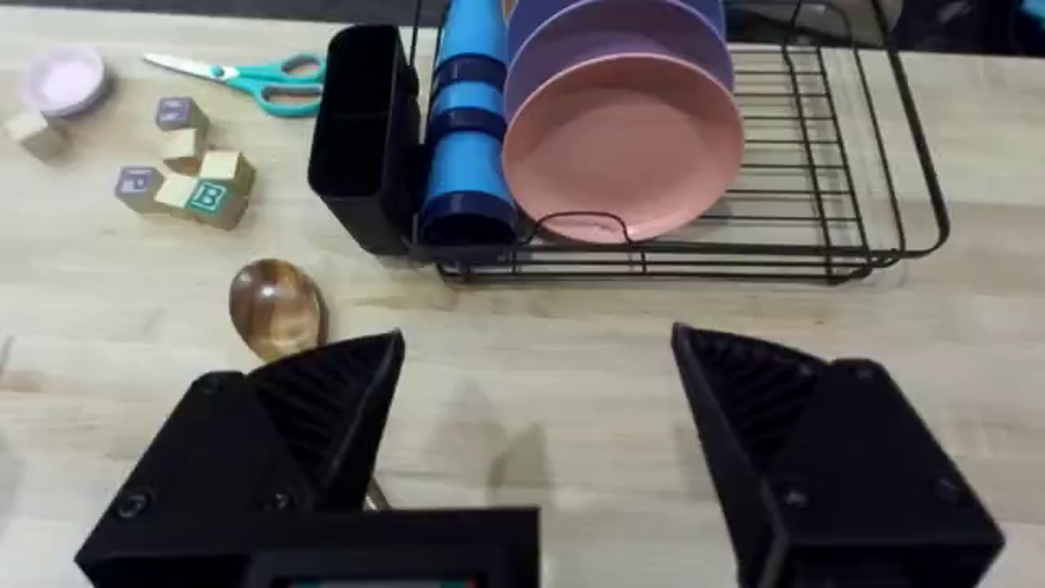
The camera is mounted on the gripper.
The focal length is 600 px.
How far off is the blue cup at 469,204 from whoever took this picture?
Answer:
0.440 m
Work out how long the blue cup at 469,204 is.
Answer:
0.090 m
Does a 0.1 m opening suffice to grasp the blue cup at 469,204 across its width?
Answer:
Yes
